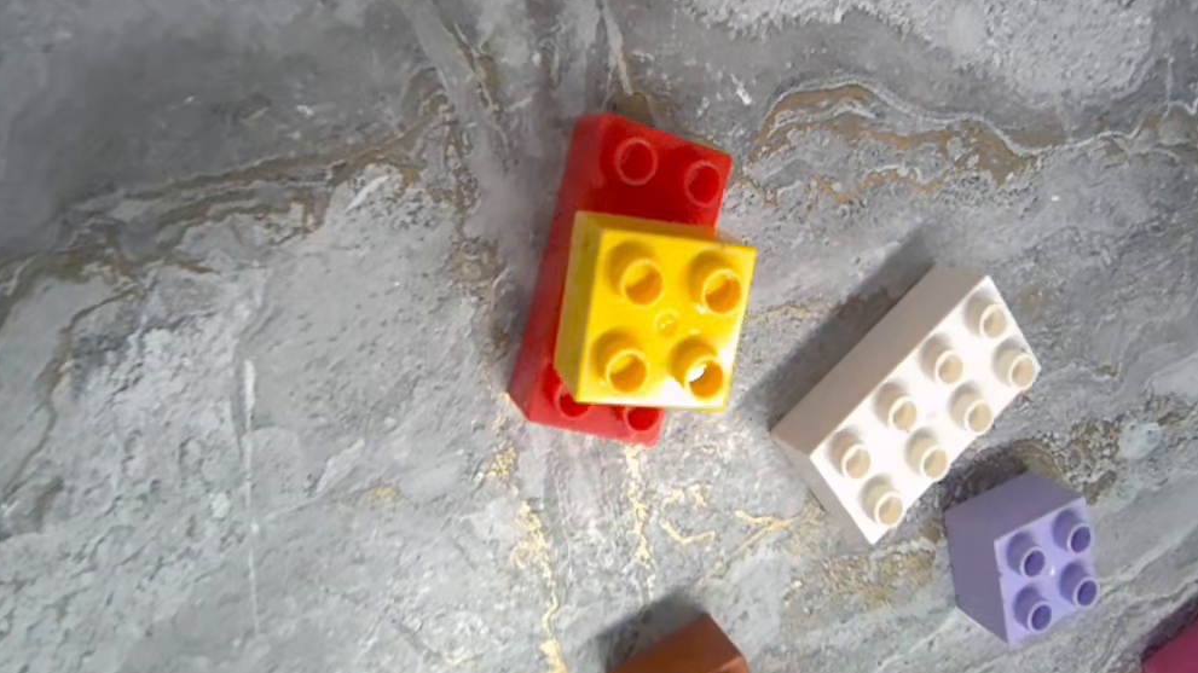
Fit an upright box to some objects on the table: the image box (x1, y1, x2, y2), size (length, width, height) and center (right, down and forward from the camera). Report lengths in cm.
1. white toy brick: [772, 267, 1038, 544]; [6.4, 3.4, 2.3]; [7.6, 1.4, 21.1] cm

